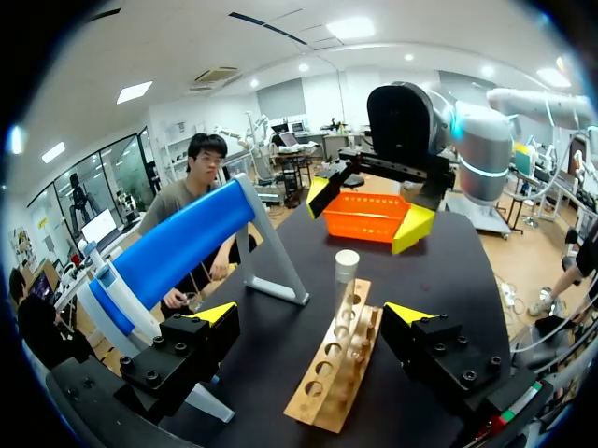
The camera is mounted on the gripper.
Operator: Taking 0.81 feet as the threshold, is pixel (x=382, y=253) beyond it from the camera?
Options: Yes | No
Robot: Yes
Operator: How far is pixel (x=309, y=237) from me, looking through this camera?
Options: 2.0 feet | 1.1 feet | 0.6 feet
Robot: 2.0 feet
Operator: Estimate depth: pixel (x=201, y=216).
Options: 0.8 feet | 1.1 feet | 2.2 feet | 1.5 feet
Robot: 0.8 feet
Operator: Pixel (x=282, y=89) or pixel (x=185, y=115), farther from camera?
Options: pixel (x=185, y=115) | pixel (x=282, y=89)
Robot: pixel (x=282, y=89)
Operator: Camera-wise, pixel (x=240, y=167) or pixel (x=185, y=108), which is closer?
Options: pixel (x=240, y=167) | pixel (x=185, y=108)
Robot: pixel (x=185, y=108)
